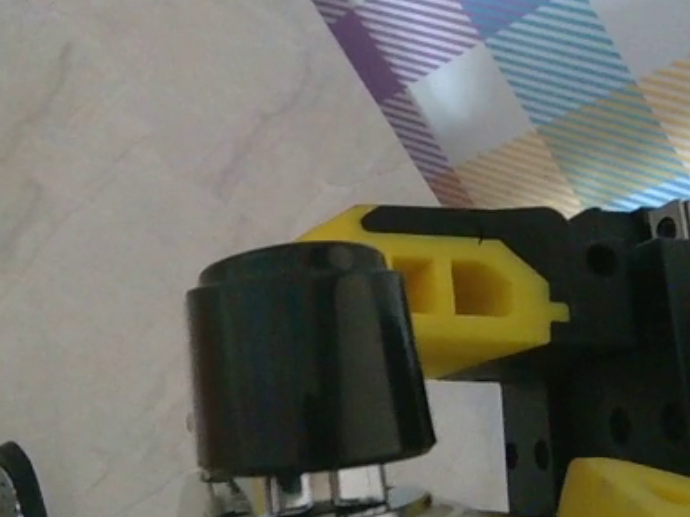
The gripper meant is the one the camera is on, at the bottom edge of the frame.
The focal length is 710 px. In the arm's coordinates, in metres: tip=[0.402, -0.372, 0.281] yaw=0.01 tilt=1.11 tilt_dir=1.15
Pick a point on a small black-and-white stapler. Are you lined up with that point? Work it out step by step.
Small black-and-white stapler: at (306, 382)
Where the gripper would land if it went straight down: (274, 496)
Gap right in the picture ≈ -0.006 m (measured in the arm's xy plane; from this camera angle, the point appears right of the landing spot)
Gap up in the picture ≈ 0.011 m
Picture right, in the arm's axes = (cos(yaw), sin(yaw)) = (cos(0.01), sin(0.01)) = (1.000, 0.010)
Picture up, in the arm's axes = (-sin(yaw), cos(yaw)) = (-0.010, 1.000)
Move = gap right * picture right + gap up * picture up = -0.006 * (1.000, 0.010) + 0.011 * (-0.010, 1.000) = (-0.006, 0.011) m
New position = tip + move = (0.402, -0.372) + (-0.006, 0.011) = (0.396, -0.361) m
Distance to move = sqrt((-0.006)^2 + 0.011^2) = 0.013 m
Lined up (within 0.02 m)? 0.013 < 0.02, so yes
